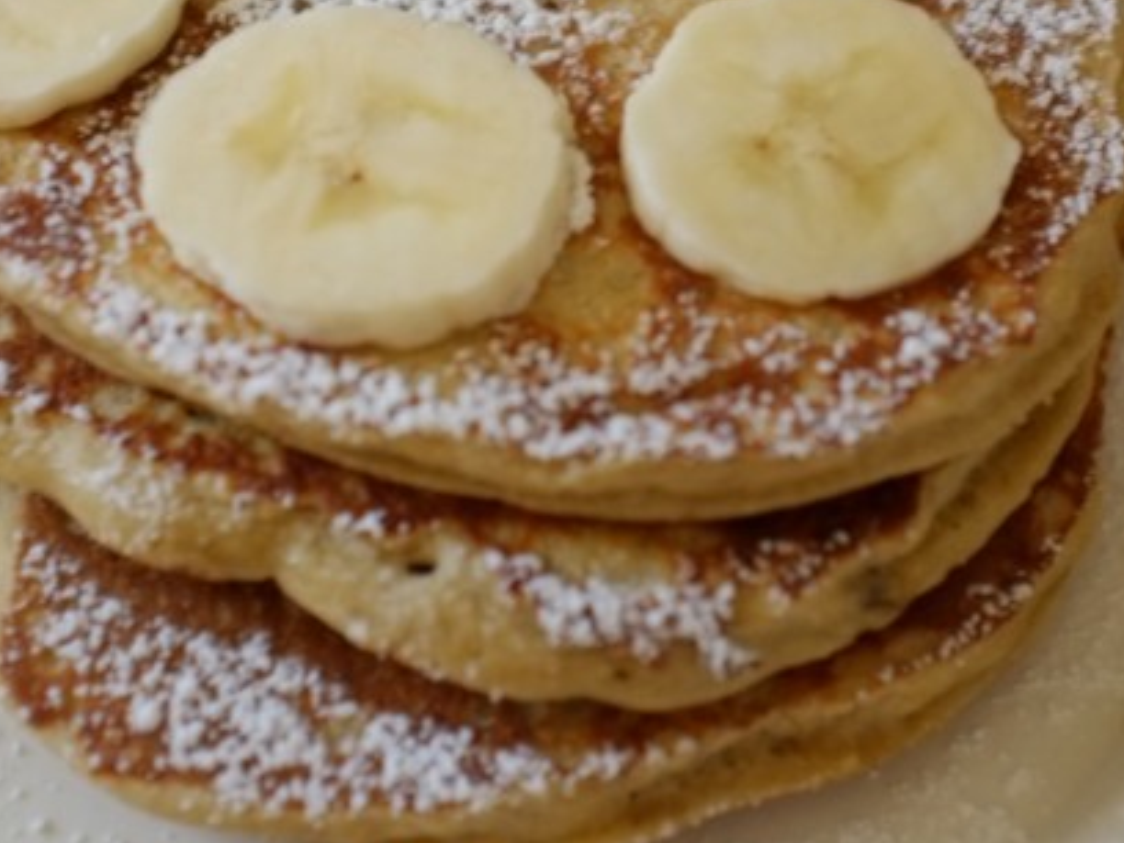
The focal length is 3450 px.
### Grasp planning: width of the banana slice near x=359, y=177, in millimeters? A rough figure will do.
35 mm

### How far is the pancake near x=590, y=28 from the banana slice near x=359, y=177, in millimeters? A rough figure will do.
28 mm

